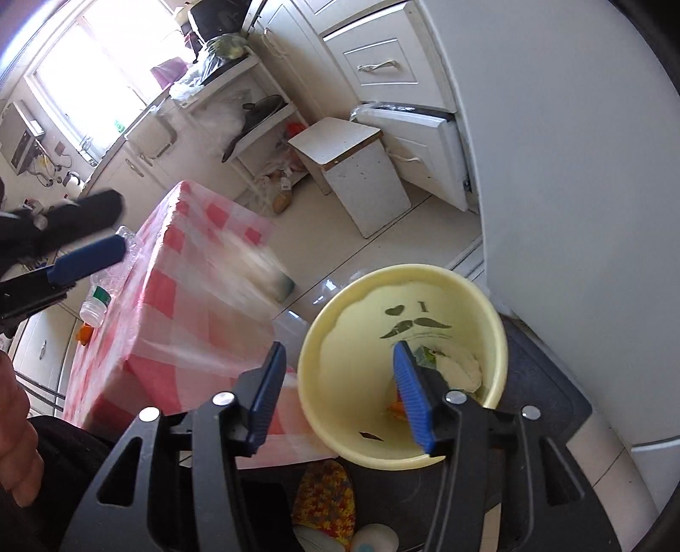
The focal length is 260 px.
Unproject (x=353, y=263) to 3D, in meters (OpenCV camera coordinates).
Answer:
(0.035, -0.055, 0.687)

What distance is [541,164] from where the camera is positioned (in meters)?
0.139

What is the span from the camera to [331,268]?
719 mm

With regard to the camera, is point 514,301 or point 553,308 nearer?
point 553,308

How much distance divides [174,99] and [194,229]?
74.9 cm

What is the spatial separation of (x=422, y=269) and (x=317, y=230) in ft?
1.997

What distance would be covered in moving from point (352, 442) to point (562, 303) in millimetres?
269

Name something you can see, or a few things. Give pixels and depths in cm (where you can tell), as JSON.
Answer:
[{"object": "clear bottle", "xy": [96, 306]}, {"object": "orange peel", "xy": [396, 408], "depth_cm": 41.1}]

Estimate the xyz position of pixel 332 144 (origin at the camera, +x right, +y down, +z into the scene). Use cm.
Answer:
(-1.9, -34.5, 57.9)

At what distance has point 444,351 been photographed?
37.4cm

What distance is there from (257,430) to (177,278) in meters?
0.244

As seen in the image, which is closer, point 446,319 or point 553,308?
point 553,308

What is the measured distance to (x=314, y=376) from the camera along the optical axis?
28.1cm

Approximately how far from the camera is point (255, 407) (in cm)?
7.4

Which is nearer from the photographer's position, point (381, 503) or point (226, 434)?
point (226, 434)

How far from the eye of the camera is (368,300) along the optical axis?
0.326 meters

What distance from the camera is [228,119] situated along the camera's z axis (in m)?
0.773

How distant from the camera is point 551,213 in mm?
160
